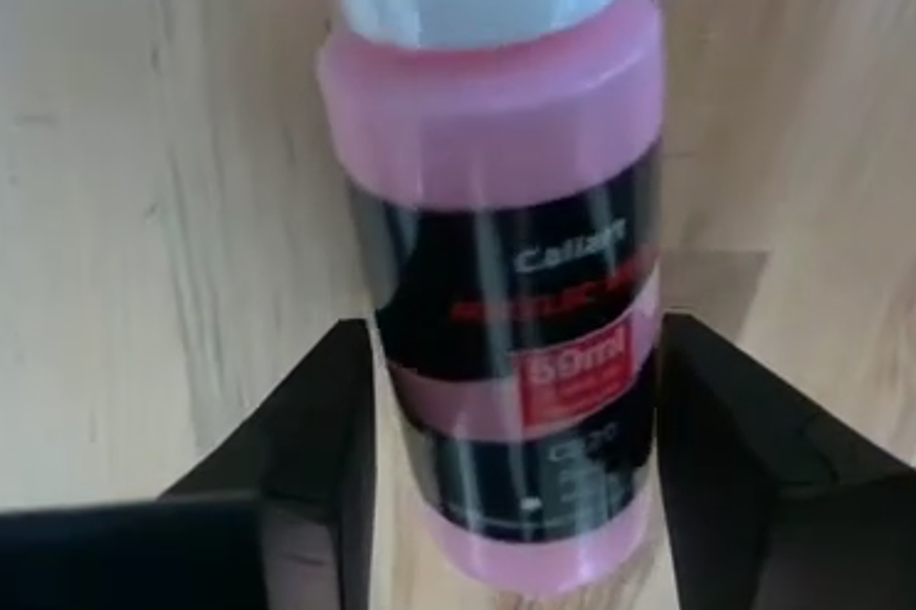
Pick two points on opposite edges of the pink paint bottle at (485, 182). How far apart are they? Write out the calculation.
Physical size ≈ 3.0 cm
Edge pixels: (353, 190), (656, 172)
Size in the image = √((656 − 353)² + (190 − 172)²) = 304 px
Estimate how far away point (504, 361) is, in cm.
8.2
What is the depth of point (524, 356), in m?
0.082
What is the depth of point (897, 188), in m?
0.115
